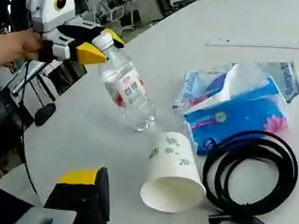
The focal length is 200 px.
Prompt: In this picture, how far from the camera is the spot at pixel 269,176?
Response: around 20.0 centimetres

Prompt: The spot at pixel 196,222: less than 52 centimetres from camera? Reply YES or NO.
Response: YES

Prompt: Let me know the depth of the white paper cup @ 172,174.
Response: around 19.0 centimetres

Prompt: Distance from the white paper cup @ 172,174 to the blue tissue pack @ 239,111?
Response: around 12.8 centimetres

